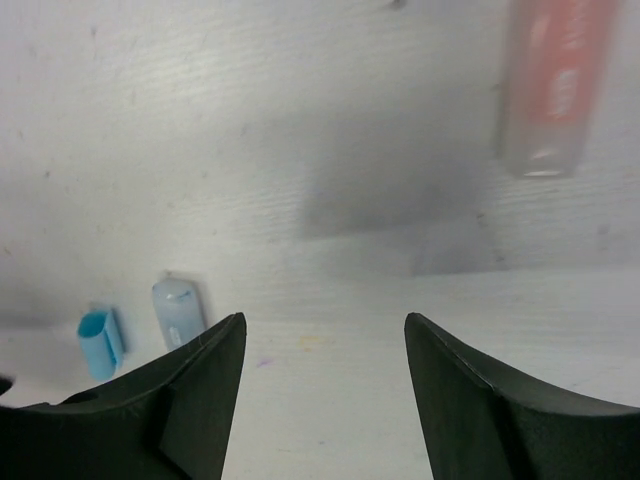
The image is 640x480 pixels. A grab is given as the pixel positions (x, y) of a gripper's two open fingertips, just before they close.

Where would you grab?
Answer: [[75, 336], [148, 337]]

